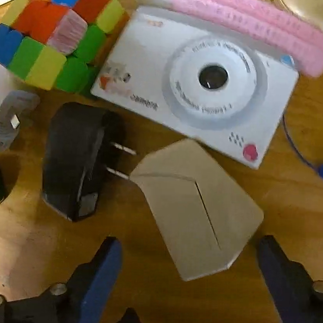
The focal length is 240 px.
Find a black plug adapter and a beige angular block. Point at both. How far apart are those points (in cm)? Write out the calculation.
Black plug adapter: pixel (78, 158), depth ≈ 10.4 cm
Beige angular block: pixel (198, 206), depth ≈ 9.9 cm
Gap across the image ≈ 6.0 cm
Depth gap = 10.4 − 9.9 = 0.5 cm
Total distance = √(gap across the image² + depth gap²) = √(6.0² + 0.5²) = 6.0 cm
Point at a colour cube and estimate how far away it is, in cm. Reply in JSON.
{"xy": [56, 31], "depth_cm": 7.2}
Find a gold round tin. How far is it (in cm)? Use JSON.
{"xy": [317, 1], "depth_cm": 9.0}
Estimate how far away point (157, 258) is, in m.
0.129
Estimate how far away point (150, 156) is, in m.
0.100
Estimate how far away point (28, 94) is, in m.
0.117
